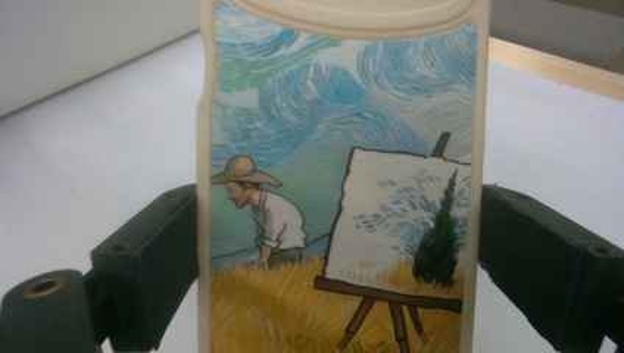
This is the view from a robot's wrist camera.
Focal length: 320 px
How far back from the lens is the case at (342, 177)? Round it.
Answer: 8 centimetres
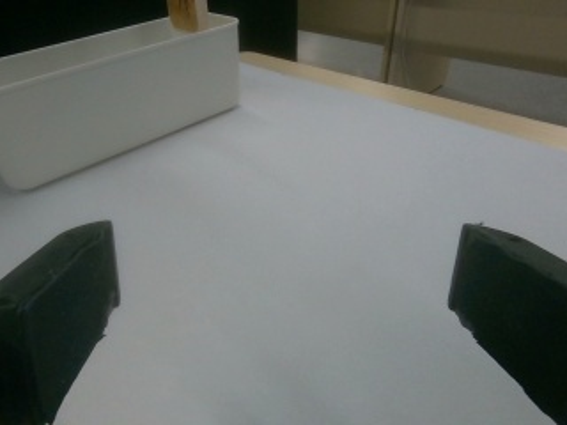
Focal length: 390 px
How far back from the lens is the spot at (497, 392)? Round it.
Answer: 19 centimetres
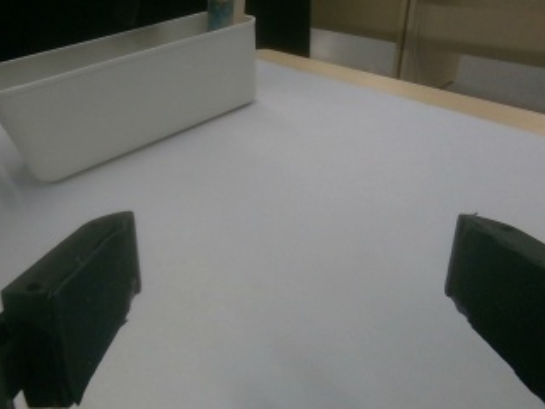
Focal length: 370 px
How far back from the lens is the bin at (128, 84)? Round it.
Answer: 34 centimetres
